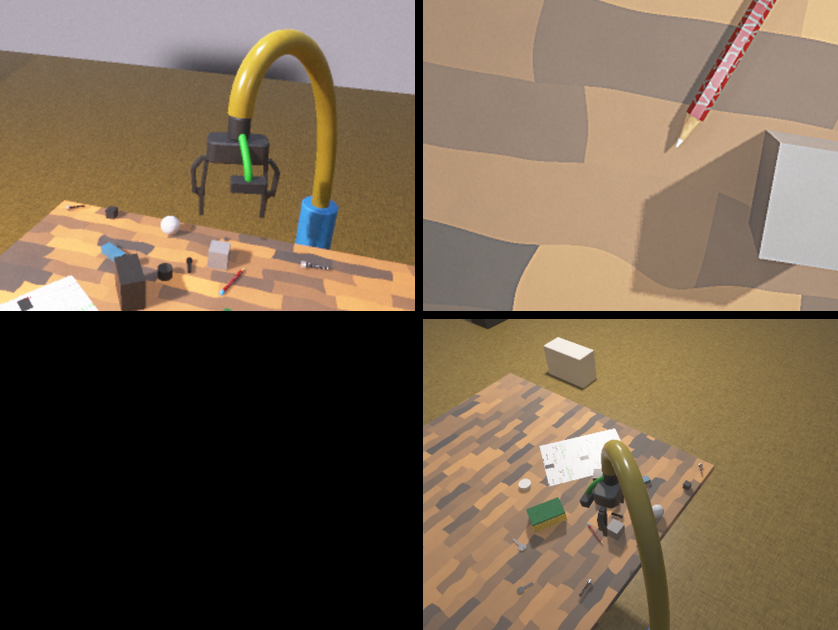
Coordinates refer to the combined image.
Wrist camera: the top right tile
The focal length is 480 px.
The picture puts the block at 822,203 at a depth of 150 millimeters.
The segment joining the block at 822,203 and the pencil at 744,34 has a length of 69 millimeters.
Between point 642,251 and the pencil at 744,34, the one lying at greater depth is point 642,251.
Going straight from point 603,289 to point 642,251 covers 24 millimeters.
Going straight from point 654,227 to point 605,129 covers 45 millimeters.
Point 603,289 has a depth from the camera of 208 millimeters.
